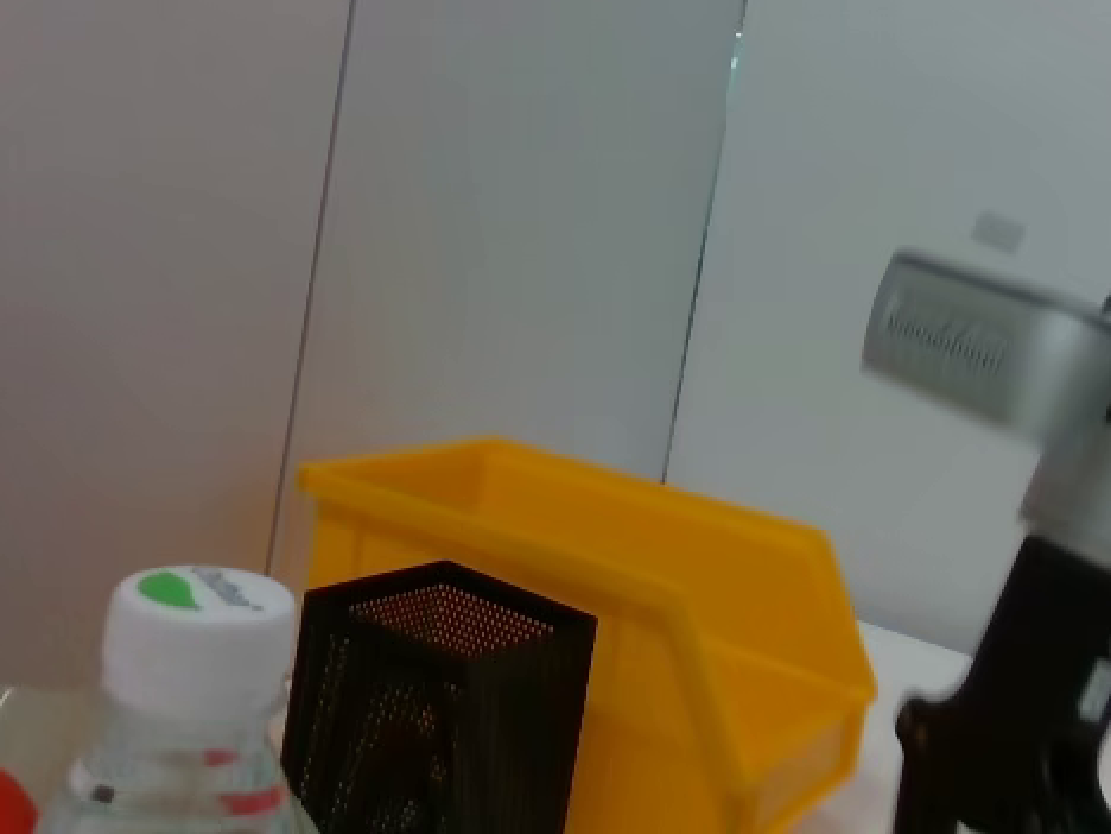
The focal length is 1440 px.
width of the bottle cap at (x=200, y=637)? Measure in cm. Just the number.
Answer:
3.1
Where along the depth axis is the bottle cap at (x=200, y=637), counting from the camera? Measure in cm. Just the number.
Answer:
24.9
